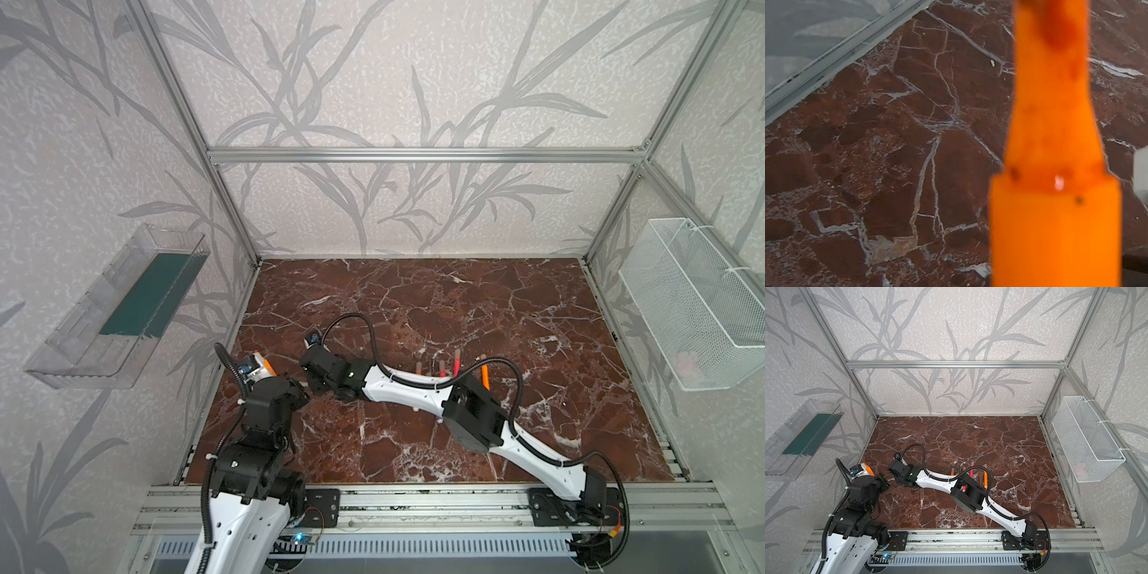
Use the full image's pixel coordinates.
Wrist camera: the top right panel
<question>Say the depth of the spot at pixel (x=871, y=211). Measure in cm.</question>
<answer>about 28.4 cm</answer>
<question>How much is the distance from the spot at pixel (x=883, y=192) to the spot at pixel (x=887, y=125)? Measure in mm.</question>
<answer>about 61 mm</answer>
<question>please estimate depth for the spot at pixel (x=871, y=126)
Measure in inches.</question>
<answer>about 12.7 in</answer>
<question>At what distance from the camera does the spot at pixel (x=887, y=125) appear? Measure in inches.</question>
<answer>about 12.7 in</answer>
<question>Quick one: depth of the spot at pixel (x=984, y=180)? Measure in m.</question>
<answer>about 0.302 m</answer>
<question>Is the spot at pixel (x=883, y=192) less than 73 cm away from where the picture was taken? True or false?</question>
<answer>true</answer>
